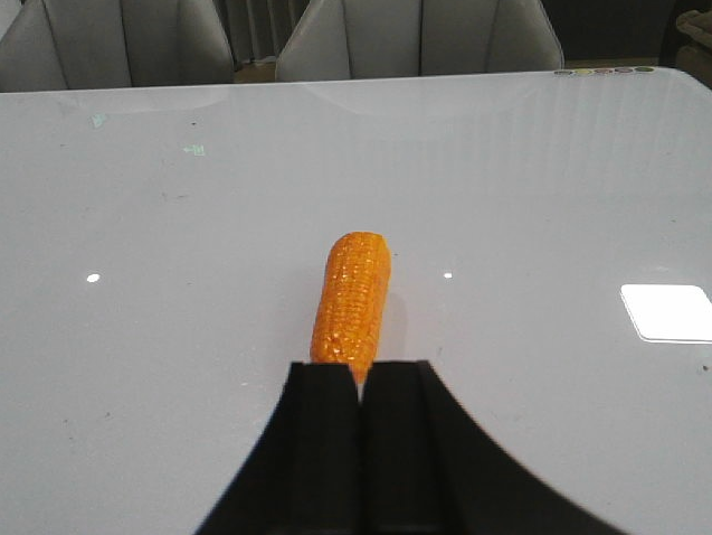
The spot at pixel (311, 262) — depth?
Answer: About 43.7 cm.
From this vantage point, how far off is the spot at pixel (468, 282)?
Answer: 40.3 cm or so.
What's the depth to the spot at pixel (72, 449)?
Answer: 30.2 cm.
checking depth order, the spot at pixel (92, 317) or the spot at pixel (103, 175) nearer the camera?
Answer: The spot at pixel (92, 317) is closest.
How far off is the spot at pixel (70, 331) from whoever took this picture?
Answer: The spot at pixel (70, 331) sits about 38.2 cm away.
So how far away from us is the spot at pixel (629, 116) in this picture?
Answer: The camera is 65.2 cm from the spot at pixel (629, 116).
